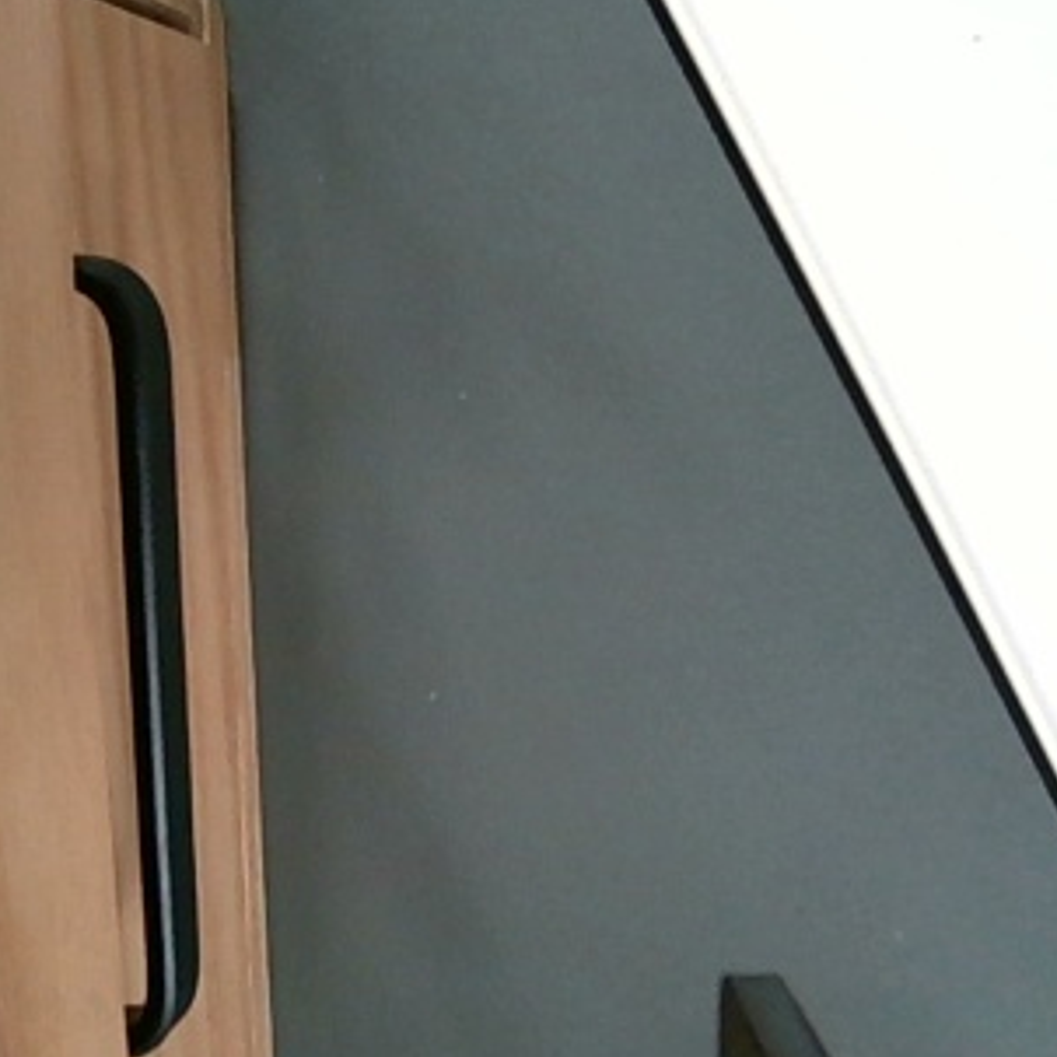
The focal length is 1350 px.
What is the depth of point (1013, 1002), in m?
0.367
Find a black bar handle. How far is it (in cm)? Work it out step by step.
Location: (131, 309)
Edges: (119, 265), (171, 1026)
Span in the image = sqrt((171 - 119)^2 + (1026 - 265)^2) = 763 px
Actual span: about 15.8 cm
Depth = focal length * actual span / span in the image = 1350 * 15.8 / 763 = 28.0 cm
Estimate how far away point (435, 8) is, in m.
0.361
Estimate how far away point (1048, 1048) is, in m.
0.367
